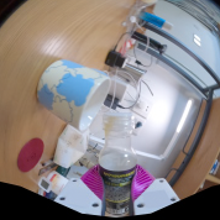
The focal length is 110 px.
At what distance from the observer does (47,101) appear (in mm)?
120

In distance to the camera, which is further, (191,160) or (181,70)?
(181,70)

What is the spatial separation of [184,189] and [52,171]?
0.54 m

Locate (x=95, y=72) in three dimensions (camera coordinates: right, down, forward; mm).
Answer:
(-18, -47, 128)

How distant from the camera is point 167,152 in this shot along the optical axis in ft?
1.34

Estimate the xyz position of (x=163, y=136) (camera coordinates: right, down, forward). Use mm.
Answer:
(276, 133, 495)

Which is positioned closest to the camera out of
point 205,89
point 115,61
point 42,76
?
point 42,76

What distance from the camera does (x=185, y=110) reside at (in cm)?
39.5

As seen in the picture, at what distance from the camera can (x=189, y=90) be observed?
508 mm

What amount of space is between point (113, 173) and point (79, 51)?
7.74 inches

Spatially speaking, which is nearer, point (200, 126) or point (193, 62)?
point (200, 126)

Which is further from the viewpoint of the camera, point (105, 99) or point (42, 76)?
point (105, 99)

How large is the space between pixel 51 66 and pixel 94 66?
0.531 feet

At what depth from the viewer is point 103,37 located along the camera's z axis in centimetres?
21.0

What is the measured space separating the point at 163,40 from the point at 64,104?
62.1 centimetres

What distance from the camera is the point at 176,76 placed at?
518 mm

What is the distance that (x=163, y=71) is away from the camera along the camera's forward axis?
1.718ft

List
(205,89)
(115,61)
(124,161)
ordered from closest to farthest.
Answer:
(124,161)
(115,61)
(205,89)

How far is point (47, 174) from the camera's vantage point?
0.896 ft

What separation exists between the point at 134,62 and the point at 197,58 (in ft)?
1.02

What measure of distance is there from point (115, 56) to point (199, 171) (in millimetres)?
529

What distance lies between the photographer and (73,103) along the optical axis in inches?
4.24

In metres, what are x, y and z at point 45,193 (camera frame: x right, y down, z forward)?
(-0.241, 0.285, 0.234)
